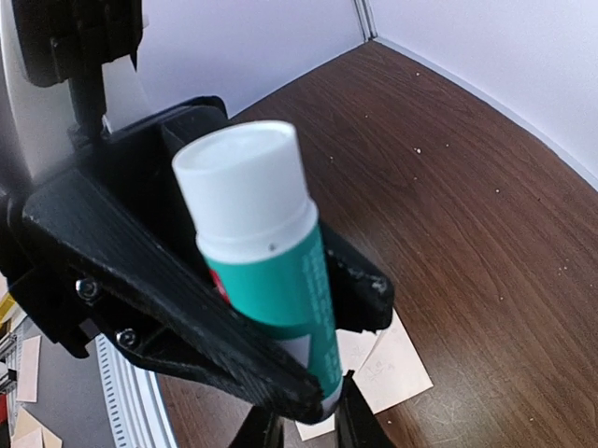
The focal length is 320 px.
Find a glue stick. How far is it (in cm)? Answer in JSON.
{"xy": [239, 175], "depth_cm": 3.7}
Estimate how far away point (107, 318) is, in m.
0.076
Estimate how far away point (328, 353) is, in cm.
5.9
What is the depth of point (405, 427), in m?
0.282
